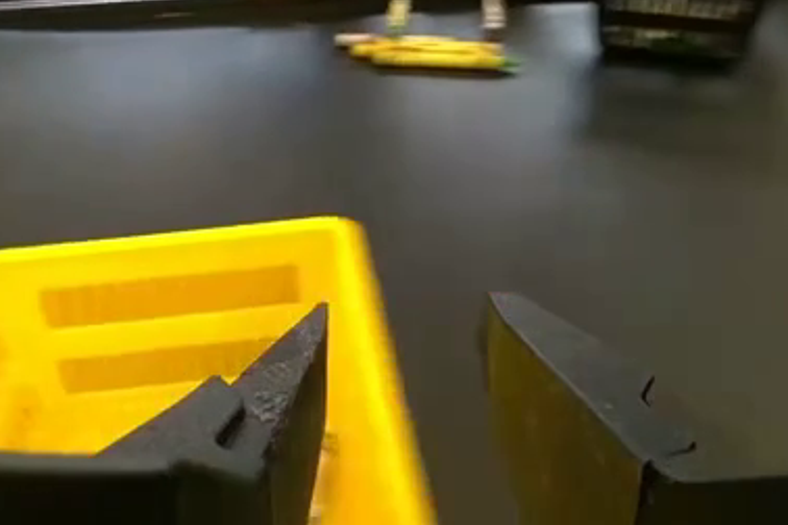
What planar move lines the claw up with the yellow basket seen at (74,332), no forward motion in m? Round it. 0.09 m left, then 0.05 m down.
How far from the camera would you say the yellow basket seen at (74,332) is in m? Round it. Approx. 0.20 m.
